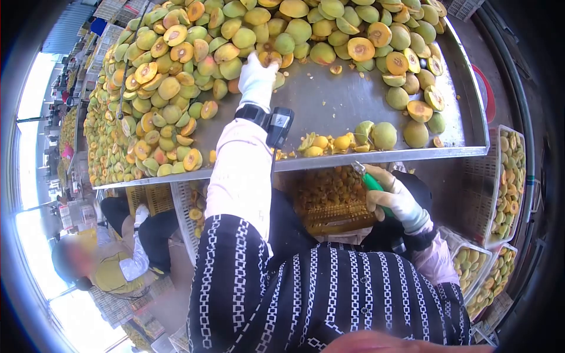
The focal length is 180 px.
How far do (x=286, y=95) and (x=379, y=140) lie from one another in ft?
0.782

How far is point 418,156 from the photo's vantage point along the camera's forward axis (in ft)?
0.922

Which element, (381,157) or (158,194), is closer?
(381,157)

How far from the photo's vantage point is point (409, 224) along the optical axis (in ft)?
0.892

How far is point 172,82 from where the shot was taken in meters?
0.359

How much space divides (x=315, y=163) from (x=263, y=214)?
0.157 m

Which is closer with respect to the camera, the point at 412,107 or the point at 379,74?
the point at 412,107

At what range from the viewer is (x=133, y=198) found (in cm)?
101.1

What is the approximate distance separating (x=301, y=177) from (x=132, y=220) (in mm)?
1250

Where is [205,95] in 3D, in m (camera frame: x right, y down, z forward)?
(-0.232, -0.255, 0.486)

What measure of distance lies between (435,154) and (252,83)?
398 millimetres

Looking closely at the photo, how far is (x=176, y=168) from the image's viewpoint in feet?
1.564

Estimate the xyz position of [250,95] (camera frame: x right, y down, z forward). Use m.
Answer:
(-0.055, -0.153, 0.309)

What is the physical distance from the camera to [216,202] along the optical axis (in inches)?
8.82

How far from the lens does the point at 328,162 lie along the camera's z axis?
343mm

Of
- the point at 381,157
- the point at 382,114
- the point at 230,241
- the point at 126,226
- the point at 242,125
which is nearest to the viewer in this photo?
the point at 230,241

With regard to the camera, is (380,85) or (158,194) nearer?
(380,85)

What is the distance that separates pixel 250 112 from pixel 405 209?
0.312m

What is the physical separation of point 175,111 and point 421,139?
628mm

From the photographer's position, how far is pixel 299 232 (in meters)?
0.461

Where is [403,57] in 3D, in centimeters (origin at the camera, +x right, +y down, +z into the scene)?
(26.7, -25.9, 25.5)

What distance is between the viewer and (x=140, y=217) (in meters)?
0.788

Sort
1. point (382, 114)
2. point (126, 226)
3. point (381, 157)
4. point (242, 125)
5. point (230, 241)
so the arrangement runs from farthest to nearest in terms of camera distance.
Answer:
point (126, 226) → point (382, 114) → point (381, 157) → point (242, 125) → point (230, 241)
